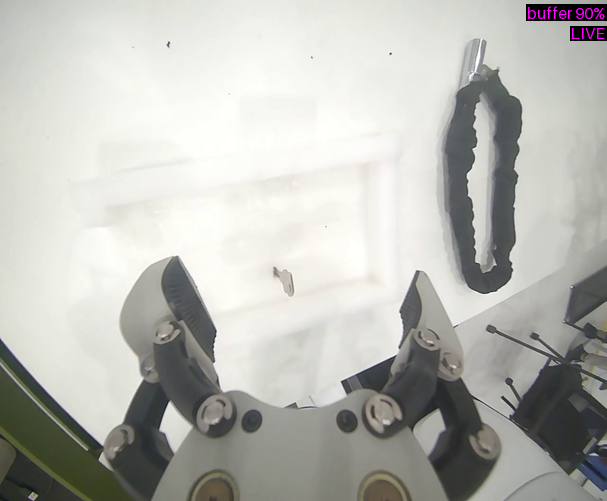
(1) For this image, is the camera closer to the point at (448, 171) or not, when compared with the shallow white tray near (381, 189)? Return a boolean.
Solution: false
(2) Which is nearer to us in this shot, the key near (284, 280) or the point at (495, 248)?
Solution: key near (284, 280)
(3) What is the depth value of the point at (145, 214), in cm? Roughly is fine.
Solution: 19
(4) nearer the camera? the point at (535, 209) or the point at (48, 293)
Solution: point at (48, 293)
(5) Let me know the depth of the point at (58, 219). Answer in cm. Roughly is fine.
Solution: 18
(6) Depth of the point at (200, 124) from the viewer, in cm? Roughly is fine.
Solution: 19
